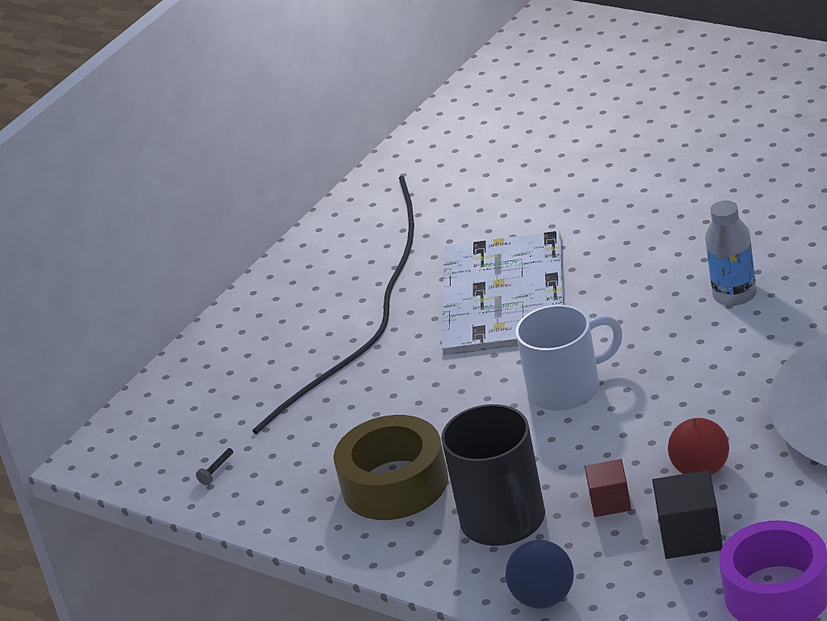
farther from viewpoint the spot at pixel (576, 248) vs the cube seen at (687, 514) = spot at pixel (576, 248)
farther from viewpoint the spot at pixel (24, 573) vs the ball seen at (539, 574) = spot at pixel (24, 573)
distance from camera to the mug seen at (562, 355) (meters) = 2.62
